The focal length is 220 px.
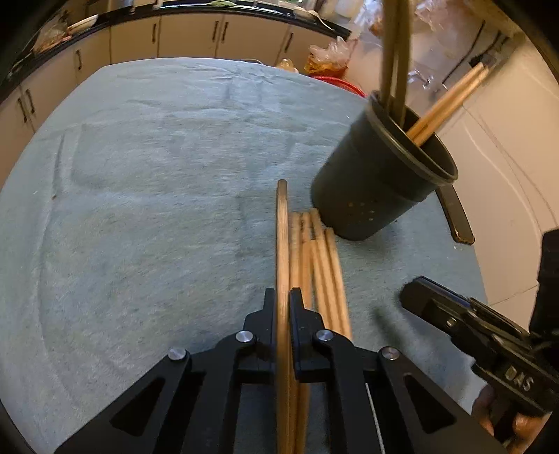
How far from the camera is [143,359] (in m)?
0.090

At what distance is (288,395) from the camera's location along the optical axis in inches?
4.00

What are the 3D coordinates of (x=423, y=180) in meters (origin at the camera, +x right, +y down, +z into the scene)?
(0.081, -0.034, 0.099)

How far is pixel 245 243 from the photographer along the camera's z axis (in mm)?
142

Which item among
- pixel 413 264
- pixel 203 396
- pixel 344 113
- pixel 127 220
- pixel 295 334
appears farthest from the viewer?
pixel 344 113

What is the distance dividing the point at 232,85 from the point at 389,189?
0.825 feet

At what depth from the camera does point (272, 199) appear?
0.165m

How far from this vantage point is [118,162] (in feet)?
0.445

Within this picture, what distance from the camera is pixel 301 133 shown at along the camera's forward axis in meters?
0.218

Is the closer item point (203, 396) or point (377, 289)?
point (203, 396)

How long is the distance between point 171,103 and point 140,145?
77 millimetres

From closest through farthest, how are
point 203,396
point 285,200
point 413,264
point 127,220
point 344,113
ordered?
point 203,396
point 127,220
point 285,200
point 413,264
point 344,113

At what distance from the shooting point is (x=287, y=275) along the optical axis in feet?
0.438

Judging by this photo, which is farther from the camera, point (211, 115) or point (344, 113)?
point (344, 113)

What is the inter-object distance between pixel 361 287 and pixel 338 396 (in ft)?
0.387

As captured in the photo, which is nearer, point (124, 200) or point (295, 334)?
point (295, 334)

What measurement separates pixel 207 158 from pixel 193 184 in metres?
0.030

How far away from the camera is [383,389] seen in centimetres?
5.4

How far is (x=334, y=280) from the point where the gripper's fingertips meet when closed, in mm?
43

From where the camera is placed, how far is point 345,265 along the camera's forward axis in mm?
161

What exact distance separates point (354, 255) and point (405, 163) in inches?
3.56

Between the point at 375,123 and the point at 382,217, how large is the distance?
68mm

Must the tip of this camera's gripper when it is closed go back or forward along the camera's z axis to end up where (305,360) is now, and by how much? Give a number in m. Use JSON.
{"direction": "back", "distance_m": 0.061}

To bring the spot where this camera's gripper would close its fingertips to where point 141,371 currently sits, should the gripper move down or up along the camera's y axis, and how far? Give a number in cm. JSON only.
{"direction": "down", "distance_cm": 4.0}

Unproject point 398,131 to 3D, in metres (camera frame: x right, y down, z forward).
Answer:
(0.062, -0.056, 0.088)

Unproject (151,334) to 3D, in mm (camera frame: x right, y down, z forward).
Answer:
(-74, 54, 99)

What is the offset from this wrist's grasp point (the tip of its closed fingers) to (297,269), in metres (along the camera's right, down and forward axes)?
(0.012, -0.015, 0.011)
